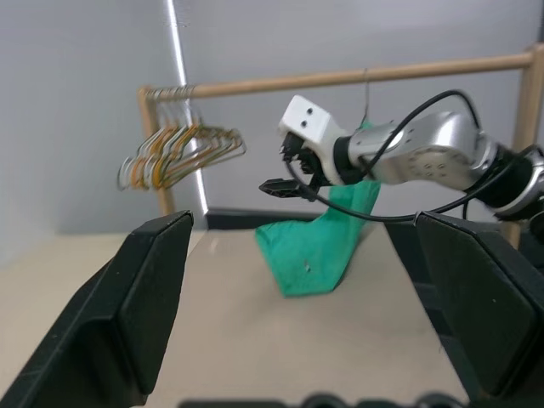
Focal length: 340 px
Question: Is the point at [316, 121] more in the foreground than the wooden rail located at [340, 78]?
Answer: yes

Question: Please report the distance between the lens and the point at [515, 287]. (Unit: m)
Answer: 0.064 meters

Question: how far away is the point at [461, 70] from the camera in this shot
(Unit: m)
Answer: 0.590 meters

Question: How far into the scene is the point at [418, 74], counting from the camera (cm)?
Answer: 58.8 centimeters

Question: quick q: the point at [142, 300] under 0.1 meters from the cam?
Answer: yes

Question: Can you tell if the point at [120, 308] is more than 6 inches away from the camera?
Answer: no

